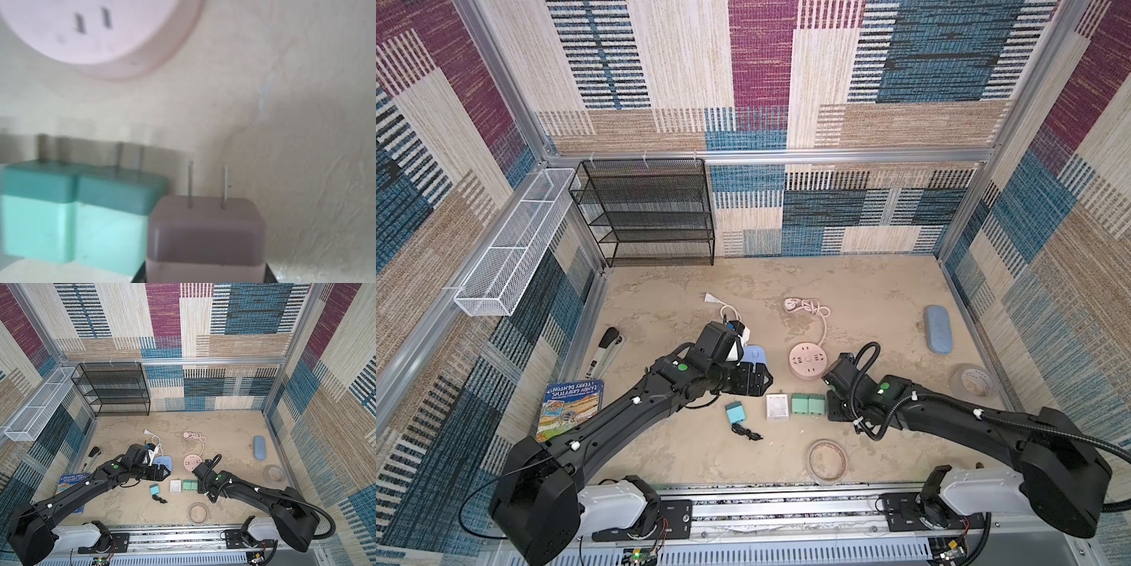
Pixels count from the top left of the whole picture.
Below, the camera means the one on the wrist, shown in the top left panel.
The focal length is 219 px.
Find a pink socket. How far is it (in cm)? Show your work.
Position in the image: (96, 9)
Endpoints: (2, 18), (197, 18)
Span in pixels = 197 − 2 = 195 px
Actual span ≈ 9.2 cm
Depth = focal length × actual span ÷ span in pixels = 219 × 9.2 ÷ 195 = 10.3 cm
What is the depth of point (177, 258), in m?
0.071
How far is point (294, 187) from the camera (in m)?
0.120
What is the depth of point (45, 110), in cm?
13.4
